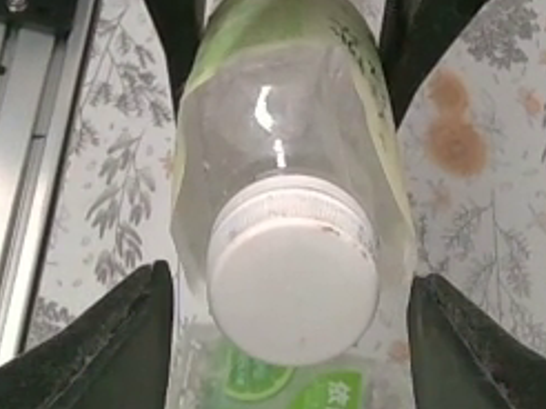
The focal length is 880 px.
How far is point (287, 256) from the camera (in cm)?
14.1
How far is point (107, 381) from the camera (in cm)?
9.9
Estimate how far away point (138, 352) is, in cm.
11.7
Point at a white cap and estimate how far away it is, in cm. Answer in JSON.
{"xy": [291, 258], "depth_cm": 14.1}
